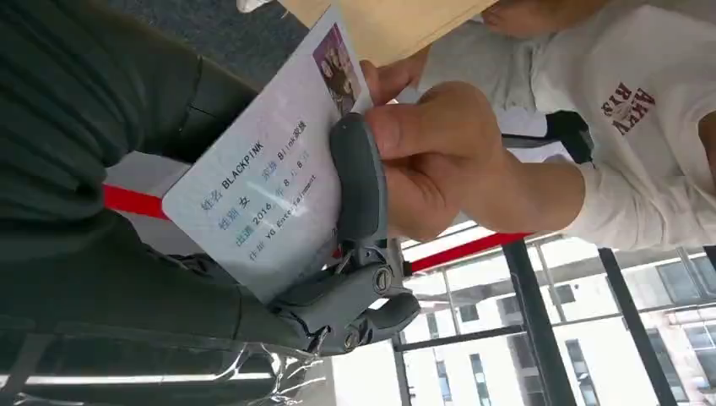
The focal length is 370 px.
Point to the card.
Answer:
(262,203)

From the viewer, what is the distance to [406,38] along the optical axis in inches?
22.67

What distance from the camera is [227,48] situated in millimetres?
1333

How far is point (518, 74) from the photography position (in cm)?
78.5

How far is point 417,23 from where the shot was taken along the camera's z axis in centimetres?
55.3
